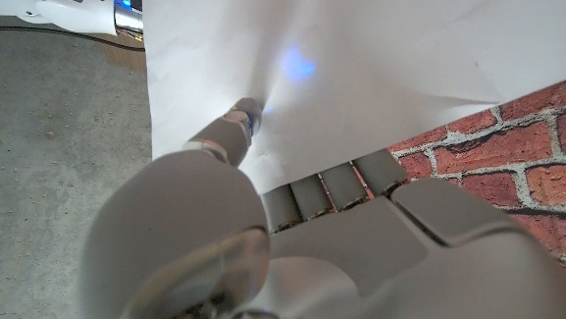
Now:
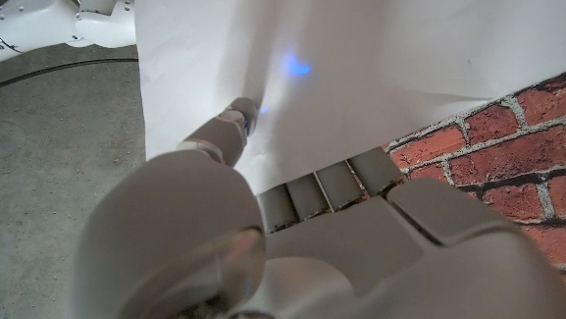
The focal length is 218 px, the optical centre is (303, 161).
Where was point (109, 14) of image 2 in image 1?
[80, 0]
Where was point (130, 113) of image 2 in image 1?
[74, 82]
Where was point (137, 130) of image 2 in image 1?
[81, 102]
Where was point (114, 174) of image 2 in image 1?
[44, 148]
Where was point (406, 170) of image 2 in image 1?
hidden
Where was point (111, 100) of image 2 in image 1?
[49, 63]
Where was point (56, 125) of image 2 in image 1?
out of view
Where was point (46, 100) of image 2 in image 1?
out of view
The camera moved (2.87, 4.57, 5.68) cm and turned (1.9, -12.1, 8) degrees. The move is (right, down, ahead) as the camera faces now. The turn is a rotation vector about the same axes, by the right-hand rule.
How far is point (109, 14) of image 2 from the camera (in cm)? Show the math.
Match in image 1: (80, 0)
Lens distortion: small, but non-square pixels can throw off triangulation
Depth by eye: about 35.8 cm
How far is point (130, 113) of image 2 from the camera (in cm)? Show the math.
Match in image 1: (74, 82)
Lens distortion: small, but non-square pixels can throw off triangulation
Depth by eye: about 77.4 cm
